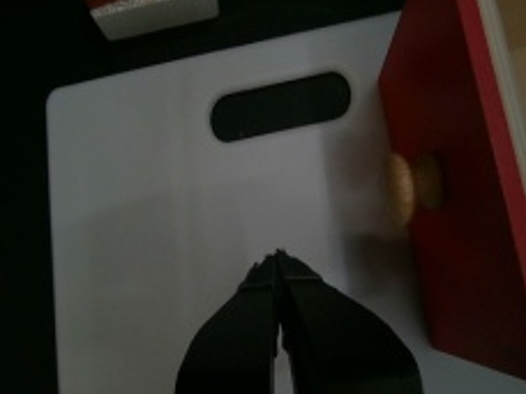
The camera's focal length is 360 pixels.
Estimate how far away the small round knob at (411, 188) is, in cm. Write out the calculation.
Physical size ≈ 2.1 cm
Edge pixels: (388, 188), (441, 188)
Size in the image = 441 − 388 = 53 px
Depth = focal length × physical size ÷ size in the image = 360 × 2.1 ÷ 53 = 14.3 cm
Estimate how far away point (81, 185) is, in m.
0.218
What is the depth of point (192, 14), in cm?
22.3
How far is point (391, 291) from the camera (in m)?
0.194
